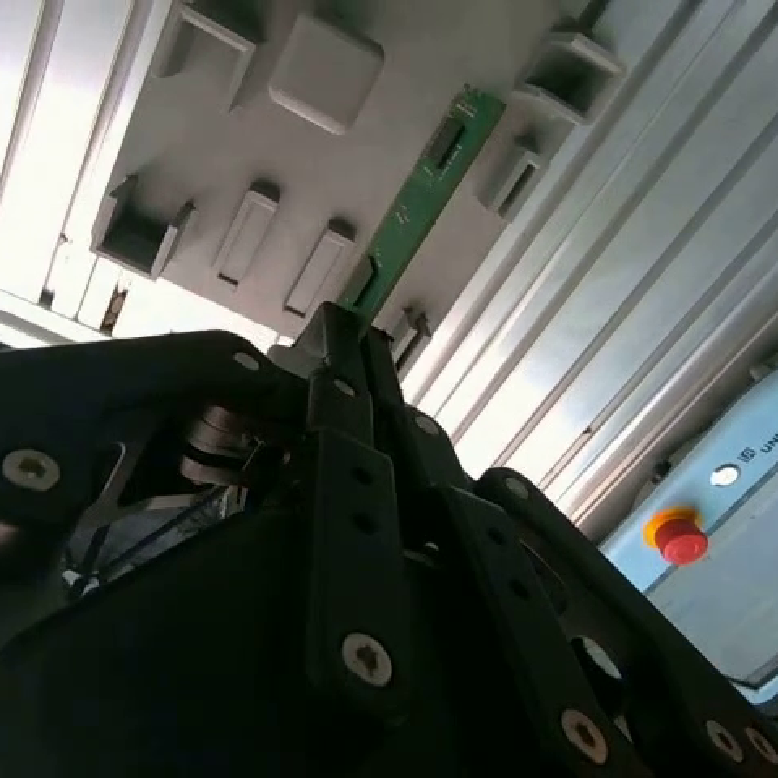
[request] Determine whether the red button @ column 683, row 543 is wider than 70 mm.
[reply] no
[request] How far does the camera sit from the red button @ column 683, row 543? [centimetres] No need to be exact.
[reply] about 40 cm
